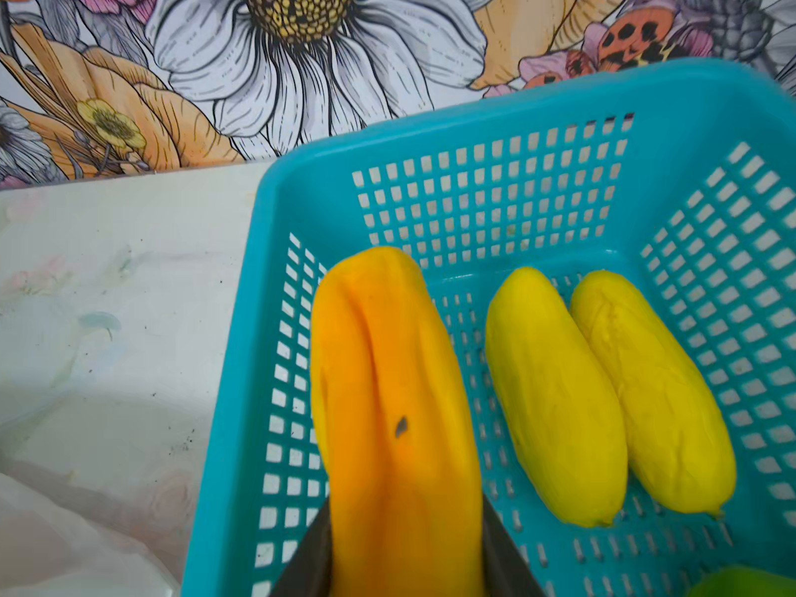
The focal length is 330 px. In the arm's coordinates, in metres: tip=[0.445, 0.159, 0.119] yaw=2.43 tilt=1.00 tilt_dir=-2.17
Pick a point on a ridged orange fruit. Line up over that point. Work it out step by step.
Ridged orange fruit: at (391, 394)
Where the gripper would land: (408, 503)
Offset right in the picture ≈ -0.001 m
Offset up in the picture ≈ 0.023 m
Picture right, in the arm's axes = (cos(yaw), sin(yaw)) = (cos(2.43), sin(2.43)) = (-0.757, 0.653)
Picture up, in the arm's axes = (-sin(yaw), cos(yaw)) = (-0.653, -0.757)
Move = offset right × picture right + offset up × picture up = -0.001 × (-0.757, 0.653) + 0.023 × (-0.653, -0.757) = (-0.014, -0.018) m
Goal = tip + move = (0.445, 0.159) + (-0.014, -0.018) = (0.431, 0.141) m
Distance to move = √((-0.014)² + (-0.018)²) = 0.023 m
Already lined up (within 0.02 m)? 0.023 ≥ 0.02, so no
